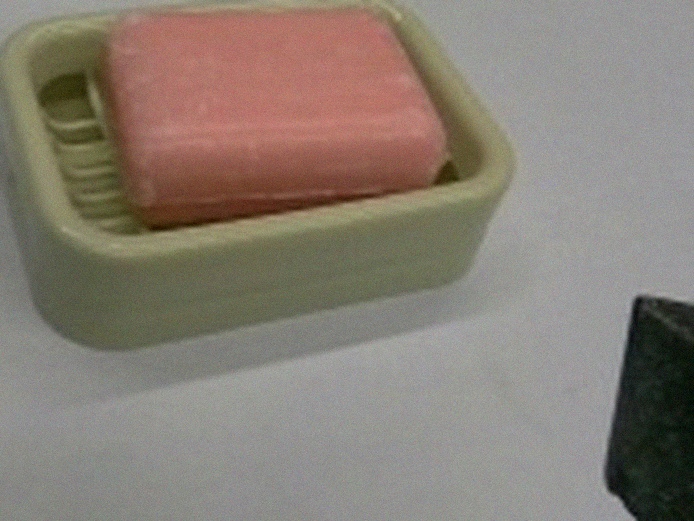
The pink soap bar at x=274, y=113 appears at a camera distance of 21 centimeters.
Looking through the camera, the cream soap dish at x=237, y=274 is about 21 centimeters away.
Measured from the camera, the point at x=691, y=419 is 9 centimeters away.
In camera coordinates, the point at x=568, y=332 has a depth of 25 centimeters.
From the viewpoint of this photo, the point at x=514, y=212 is 27 centimeters away.
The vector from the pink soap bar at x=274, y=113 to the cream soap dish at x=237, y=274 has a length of 4 centimeters.
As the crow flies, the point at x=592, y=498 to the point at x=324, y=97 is 11 centimeters.
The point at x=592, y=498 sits 22 centimeters from the camera.
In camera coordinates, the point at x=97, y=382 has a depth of 20 centimeters.
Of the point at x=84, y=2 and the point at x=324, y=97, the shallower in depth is the point at x=324, y=97.
